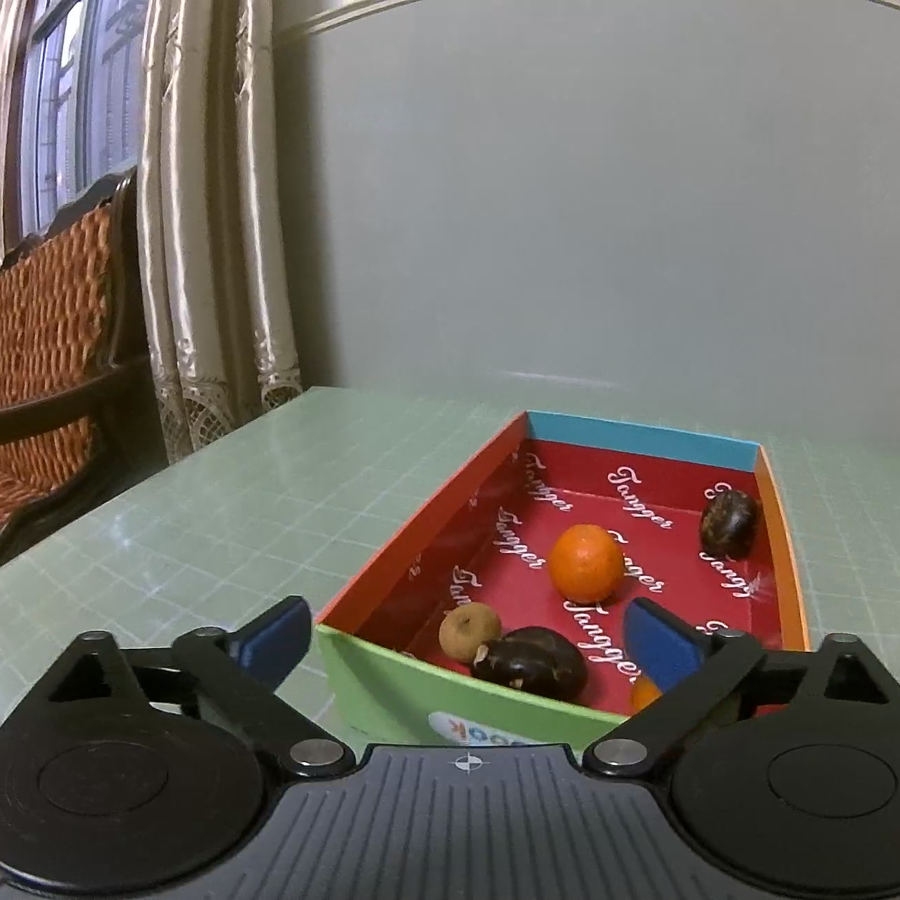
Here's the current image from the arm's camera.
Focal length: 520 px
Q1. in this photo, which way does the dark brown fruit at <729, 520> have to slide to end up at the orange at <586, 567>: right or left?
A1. Left.

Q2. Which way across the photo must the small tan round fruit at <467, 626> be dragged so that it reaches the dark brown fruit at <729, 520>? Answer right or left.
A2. Right.

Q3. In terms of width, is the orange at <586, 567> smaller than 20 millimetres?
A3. No.

